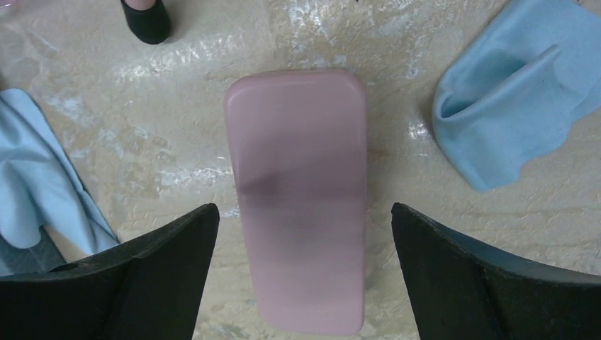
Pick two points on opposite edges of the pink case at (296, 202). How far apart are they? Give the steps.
Real size ≈ 6.7 cm
Opposite edges: (239, 202), (365, 202)
Size in pixels = 365 - 239 = 126 px
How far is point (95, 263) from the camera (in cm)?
7.8
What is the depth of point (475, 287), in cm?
7.6
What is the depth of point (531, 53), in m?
0.14
